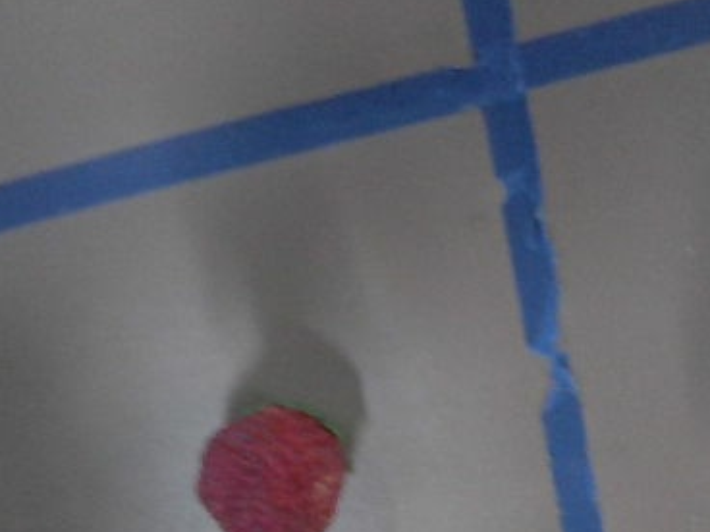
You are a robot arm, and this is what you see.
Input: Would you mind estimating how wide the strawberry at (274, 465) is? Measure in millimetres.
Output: ~30 millimeters
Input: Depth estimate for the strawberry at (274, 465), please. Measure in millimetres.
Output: ~178 millimeters
